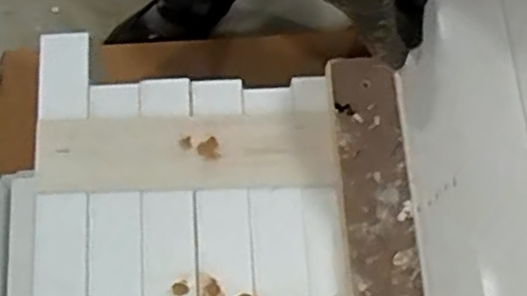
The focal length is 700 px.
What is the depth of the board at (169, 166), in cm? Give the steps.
Edges: (35, 155), (335, 151)
True size ≈ 26.6 cm
Size in the image = √((335 - 35)² + (155 - 151)²) = 300 px
Depth = focal length × true size / size in the image = 700 × 26.6 / 300 = 62.1 cm
